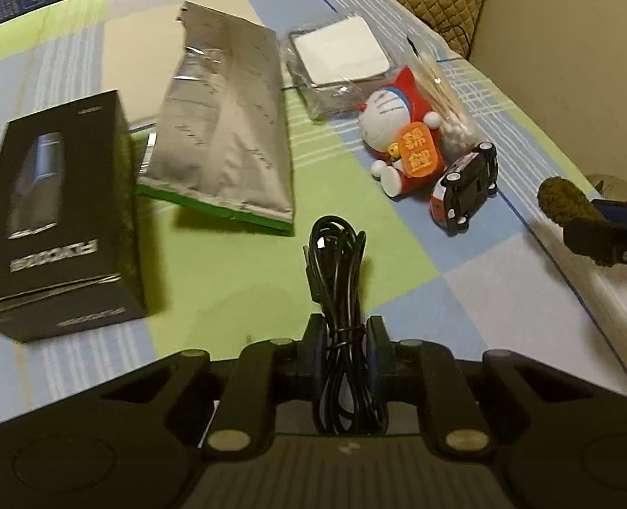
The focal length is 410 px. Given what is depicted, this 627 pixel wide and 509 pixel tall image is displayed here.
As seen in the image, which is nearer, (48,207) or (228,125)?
(48,207)

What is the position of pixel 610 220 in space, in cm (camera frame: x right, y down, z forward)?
(15.0, -1.5, 16.6)

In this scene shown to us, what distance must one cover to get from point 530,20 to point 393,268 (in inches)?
30.51

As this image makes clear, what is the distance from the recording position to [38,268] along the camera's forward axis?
14.4cm

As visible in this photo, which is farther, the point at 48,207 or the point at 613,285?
the point at 613,285

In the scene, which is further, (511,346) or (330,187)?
(330,187)

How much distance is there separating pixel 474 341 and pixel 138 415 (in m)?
0.168

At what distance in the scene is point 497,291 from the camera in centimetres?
20.6

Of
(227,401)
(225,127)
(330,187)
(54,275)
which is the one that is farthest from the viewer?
(330,187)

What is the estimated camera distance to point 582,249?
16.8 centimetres

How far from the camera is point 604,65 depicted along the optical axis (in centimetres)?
54.7

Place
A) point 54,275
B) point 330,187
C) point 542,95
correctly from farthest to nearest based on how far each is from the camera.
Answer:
point 542,95, point 330,187, point 54,275

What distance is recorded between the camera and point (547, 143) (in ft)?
0.907

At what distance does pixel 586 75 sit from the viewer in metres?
0.595

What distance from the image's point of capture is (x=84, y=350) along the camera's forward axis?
17.1 centimetres

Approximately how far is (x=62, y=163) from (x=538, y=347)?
0.264m

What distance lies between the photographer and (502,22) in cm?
72.0

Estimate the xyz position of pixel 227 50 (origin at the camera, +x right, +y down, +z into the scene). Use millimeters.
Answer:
(-53, -118, 214)

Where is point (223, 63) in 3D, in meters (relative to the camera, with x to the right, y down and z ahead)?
(-0.052, -0.106, 0.207)

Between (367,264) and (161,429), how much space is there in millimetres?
159

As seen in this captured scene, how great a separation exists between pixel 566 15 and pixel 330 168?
704 millimetres

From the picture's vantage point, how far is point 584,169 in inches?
27.22

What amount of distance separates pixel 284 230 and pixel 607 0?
73.5 centimetres
